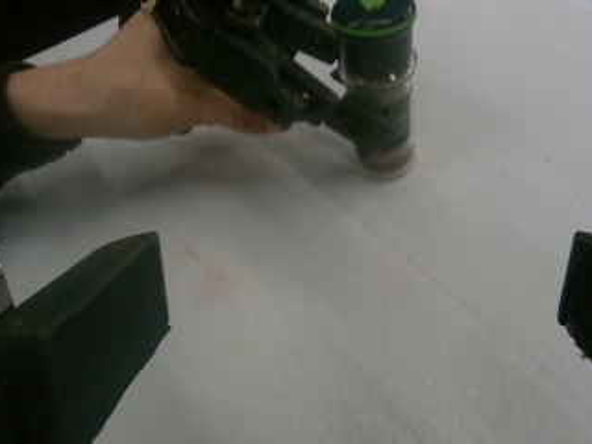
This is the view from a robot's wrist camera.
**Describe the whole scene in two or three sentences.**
A black gripper holds a small clear container with a dark, green-ringed lid over a pale surface, with a person's hand beside it. Two dark jaws of the camera's own gripper stand open at the left and right edges. The surface has faint lines and a light reddish mark.

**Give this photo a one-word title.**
Grasping

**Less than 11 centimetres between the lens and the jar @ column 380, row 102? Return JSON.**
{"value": false}

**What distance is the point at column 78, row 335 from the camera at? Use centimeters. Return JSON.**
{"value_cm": 6.4}

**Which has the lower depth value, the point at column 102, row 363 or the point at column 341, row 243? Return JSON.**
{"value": "point at column 102, row 363"}

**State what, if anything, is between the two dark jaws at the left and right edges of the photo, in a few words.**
Nothing, just the bare white surface

